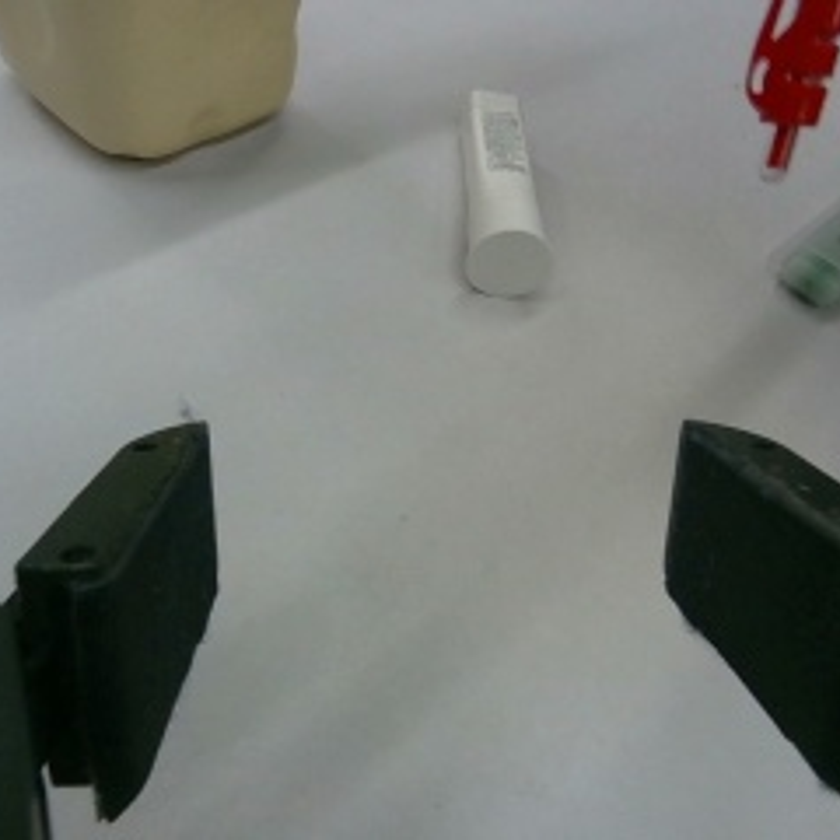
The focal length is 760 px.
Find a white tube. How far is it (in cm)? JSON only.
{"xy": [509, 257], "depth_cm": 23.5}
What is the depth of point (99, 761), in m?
0.071
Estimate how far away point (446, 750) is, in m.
0.161
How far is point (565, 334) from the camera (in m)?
0.243
